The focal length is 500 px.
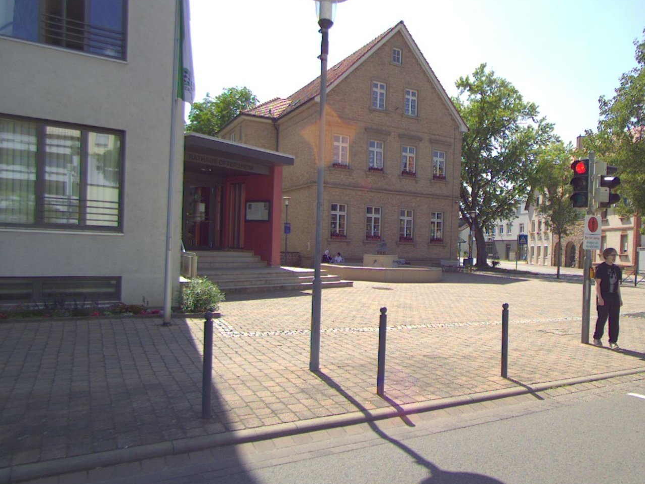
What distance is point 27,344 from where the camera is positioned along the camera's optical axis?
268 inches

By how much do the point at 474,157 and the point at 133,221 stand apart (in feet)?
107

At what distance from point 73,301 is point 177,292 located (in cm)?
194

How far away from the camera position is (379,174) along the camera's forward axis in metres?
32.0

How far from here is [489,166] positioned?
37.5 meters

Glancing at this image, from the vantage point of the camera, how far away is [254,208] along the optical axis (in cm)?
1848

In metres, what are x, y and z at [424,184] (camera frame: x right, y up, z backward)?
(6.98, 3.80, -33.49)

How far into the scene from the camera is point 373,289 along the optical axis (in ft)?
50.8

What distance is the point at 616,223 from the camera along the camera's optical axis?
1694 inches

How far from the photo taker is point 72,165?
1051 centimetres

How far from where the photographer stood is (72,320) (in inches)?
334

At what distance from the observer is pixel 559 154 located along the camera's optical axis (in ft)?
122

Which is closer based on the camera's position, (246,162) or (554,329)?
(554,329)

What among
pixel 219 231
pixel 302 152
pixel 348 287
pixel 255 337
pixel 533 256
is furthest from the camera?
pixel 533 256

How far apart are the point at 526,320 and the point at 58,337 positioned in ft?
27.9

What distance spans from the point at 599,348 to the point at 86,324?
811 centimetres

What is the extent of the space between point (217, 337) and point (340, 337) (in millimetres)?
1881

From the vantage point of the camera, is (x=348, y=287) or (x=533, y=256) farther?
(x=533, y=256)

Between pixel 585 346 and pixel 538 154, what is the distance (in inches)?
1361

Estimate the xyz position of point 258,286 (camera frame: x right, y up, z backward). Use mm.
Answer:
(-1766, -1217, -14386)

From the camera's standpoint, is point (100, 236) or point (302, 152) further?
point (302, 152)

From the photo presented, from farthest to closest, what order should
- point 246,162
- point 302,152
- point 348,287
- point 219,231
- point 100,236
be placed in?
1. point 302,152
2. point 219,231
3. point 246,162
4. point 348,287
5. point 100,236

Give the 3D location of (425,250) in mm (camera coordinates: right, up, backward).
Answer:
(7138, -572, -33652)
